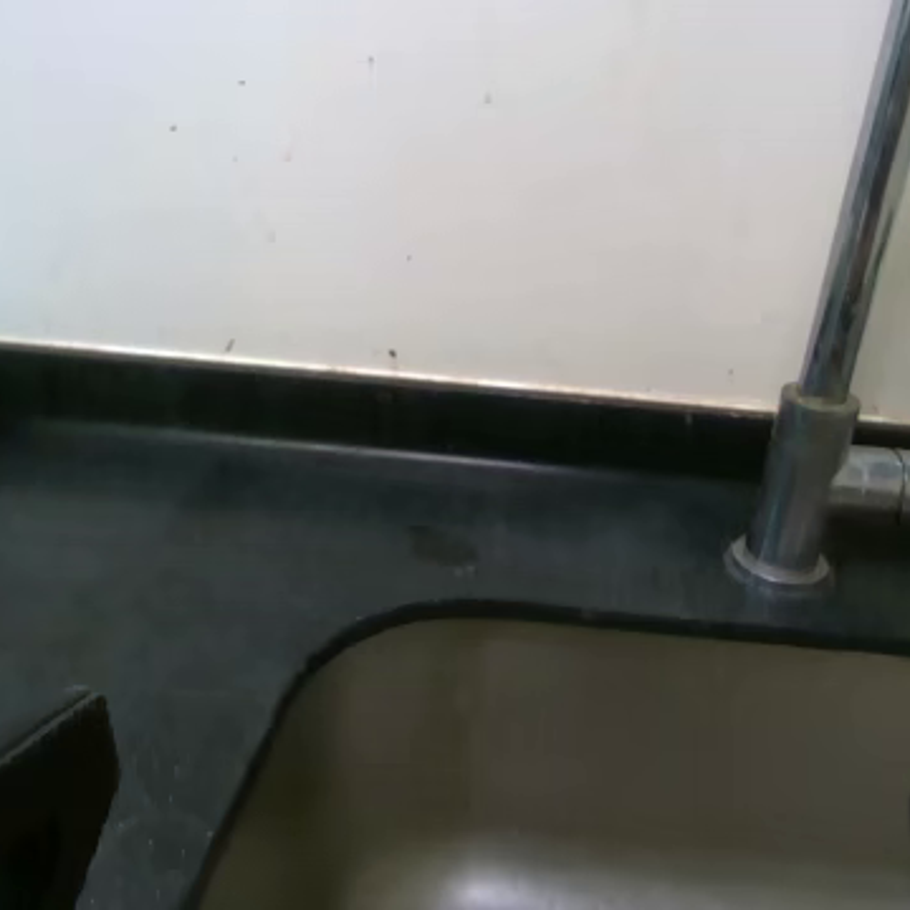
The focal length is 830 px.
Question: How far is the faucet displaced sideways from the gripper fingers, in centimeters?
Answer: right: 14.1 centimeters

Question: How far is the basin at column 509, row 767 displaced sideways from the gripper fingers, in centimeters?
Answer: left: 0.7 centimeters

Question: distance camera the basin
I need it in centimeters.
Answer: 41.6 centimeters

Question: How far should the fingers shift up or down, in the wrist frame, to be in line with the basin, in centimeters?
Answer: down: 25.6 centimeters

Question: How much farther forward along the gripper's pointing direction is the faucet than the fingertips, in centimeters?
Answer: 27.5 centimeters

